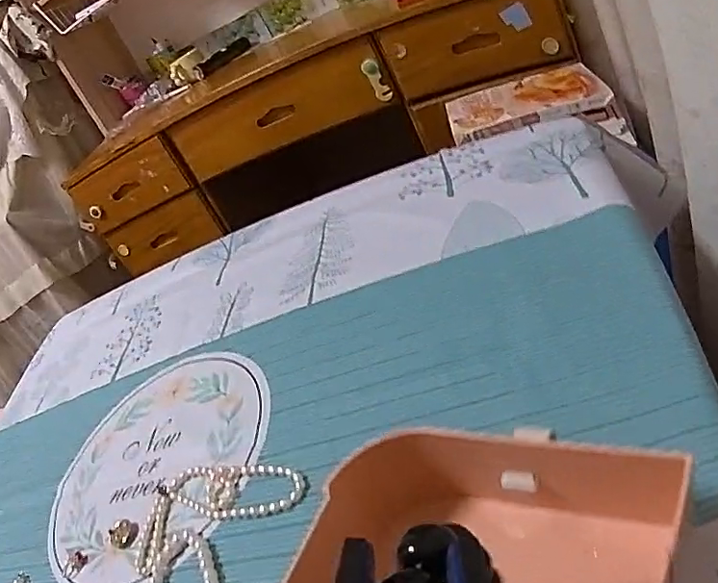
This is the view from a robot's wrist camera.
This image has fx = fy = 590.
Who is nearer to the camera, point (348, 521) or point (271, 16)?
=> point (348, 521)
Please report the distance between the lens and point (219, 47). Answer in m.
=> 1.59
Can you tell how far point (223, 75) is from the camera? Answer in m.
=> 1.31
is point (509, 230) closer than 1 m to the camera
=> Yes.
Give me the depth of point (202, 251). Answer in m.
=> 0.62
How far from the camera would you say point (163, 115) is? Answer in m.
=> 1.24
